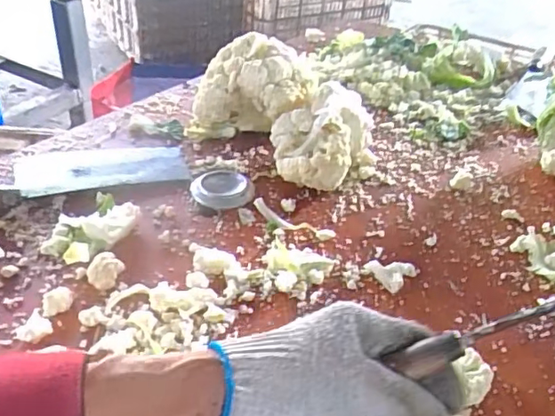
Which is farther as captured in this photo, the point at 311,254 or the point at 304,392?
the point at 311,254

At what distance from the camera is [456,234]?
1.756ft

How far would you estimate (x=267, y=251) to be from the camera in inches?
19.40

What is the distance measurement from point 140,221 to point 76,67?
0.825m

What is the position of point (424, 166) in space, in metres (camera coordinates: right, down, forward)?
(0.162, -0.045, 0.629)

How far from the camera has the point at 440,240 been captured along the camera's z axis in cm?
52.8

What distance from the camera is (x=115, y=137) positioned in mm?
656

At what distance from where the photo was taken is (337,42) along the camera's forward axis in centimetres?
86.3

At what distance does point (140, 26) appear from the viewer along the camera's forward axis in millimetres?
1439

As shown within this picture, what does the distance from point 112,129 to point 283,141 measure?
0.220 m

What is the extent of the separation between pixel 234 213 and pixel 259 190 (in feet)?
0.144

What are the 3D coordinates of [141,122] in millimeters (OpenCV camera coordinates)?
(-159, -101, 673)

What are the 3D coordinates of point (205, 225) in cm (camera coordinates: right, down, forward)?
(-6.6, 1.6, 52.4)

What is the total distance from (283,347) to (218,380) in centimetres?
3.7

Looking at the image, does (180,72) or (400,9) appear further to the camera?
(400,9)

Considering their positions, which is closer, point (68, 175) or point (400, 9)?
point (68, 175)

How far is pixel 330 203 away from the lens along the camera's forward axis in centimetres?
56.2

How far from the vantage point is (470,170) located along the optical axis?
62.4 cm

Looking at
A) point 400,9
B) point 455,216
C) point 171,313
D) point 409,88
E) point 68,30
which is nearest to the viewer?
point 171,313

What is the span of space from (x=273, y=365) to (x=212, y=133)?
16.04 inches

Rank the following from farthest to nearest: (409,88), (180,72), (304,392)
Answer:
(180,72) > (409,88) > (304,392)

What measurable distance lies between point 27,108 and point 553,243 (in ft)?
3.310

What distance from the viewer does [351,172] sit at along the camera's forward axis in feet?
1.981
